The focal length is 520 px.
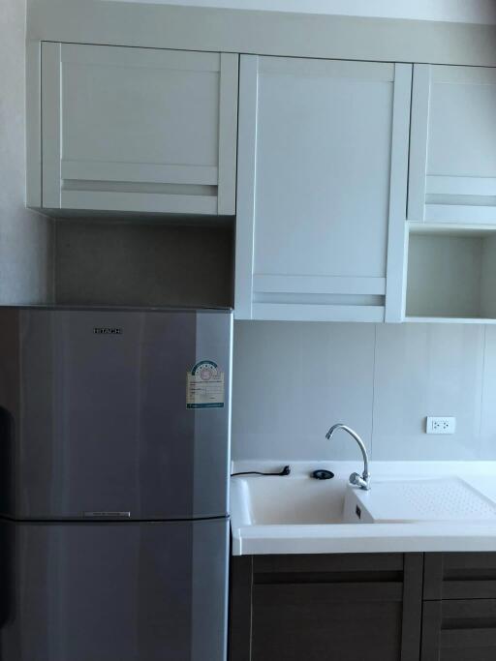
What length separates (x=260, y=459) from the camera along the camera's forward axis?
206 centimetres

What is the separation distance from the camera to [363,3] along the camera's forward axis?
1.66 m

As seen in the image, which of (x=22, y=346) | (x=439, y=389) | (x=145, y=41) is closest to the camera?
(x=22, y=346)

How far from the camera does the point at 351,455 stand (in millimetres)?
2078

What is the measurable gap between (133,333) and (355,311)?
0.74m

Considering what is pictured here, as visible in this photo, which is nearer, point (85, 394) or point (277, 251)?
point (85, 394)

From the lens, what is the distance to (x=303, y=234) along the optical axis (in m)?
1.68

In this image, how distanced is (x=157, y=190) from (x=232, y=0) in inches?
24.7

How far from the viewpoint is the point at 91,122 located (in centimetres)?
160

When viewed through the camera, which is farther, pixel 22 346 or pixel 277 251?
pixel 277 251

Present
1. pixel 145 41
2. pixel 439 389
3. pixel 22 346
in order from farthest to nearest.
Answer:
pixel 439 389 > pixel 145 41 > pixel 22 346

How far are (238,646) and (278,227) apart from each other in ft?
4.10

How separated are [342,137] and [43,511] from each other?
1406mm

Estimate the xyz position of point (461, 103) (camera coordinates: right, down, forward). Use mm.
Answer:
(693, -739, 1698)

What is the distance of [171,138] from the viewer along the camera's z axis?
1.62 m

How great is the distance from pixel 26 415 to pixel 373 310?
3.58 feet

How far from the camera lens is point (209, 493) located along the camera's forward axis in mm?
1410

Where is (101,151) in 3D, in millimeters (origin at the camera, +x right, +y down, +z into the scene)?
(-451, -551, 1609)

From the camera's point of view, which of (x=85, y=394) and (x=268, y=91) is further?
(x=268, y=91)

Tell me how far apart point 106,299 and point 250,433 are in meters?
0.76

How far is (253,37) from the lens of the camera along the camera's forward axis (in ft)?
5.32

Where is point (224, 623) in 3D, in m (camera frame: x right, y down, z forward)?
(-0.07, 0.81, 1.44)

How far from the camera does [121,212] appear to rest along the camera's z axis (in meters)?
1.67
